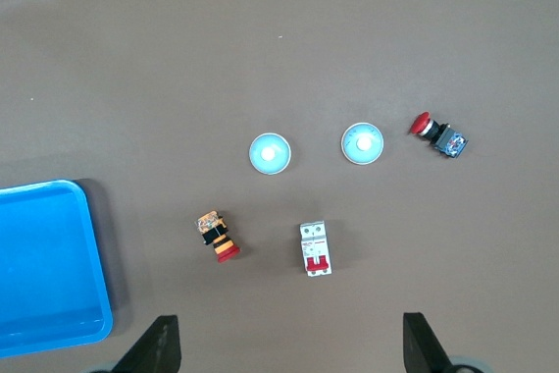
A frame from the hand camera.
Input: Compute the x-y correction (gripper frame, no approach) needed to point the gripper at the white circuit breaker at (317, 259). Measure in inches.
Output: Move 0.6in right and 3.8in down.
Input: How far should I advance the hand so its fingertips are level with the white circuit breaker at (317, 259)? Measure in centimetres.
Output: 37.4cm forward.
